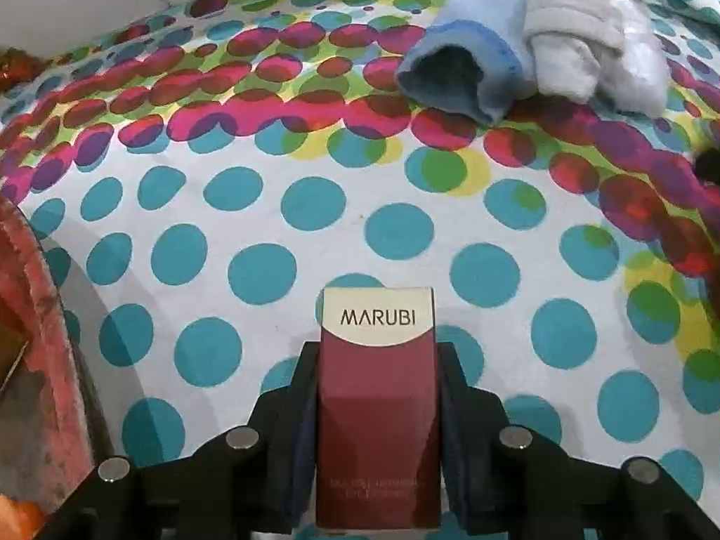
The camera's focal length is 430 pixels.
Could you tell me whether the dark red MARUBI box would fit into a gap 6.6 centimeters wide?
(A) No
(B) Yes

B

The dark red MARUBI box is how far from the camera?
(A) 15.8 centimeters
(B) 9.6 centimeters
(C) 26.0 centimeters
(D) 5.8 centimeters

B

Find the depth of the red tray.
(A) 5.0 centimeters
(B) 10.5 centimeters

B

